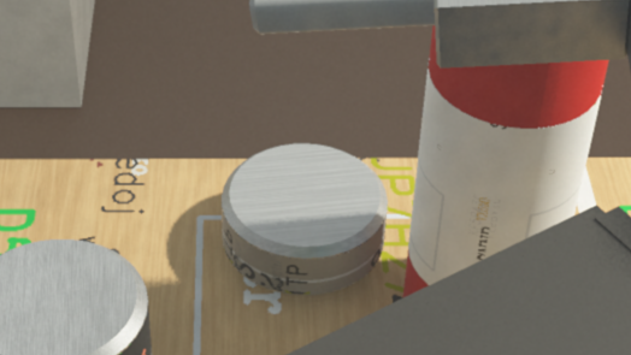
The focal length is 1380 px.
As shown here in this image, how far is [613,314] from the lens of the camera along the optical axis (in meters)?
0.296

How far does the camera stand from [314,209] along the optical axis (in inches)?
27.38

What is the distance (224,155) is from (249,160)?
4.301 feet

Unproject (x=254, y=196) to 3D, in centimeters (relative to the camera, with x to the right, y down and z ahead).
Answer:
(-3.1, 1.0, 70.1)

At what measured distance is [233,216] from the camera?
692mm

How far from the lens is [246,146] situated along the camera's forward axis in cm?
204.6

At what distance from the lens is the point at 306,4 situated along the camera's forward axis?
0.384 m

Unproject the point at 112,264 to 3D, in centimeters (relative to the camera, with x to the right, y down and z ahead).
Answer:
(-8.2, 3.5, 55.9)

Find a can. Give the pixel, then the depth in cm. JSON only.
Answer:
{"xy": [304, 219], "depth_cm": 69.0}

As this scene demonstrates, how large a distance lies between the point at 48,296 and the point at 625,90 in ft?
5.726

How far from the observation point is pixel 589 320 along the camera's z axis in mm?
295

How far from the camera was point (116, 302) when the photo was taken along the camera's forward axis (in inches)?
21.42

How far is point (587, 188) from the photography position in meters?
0.766
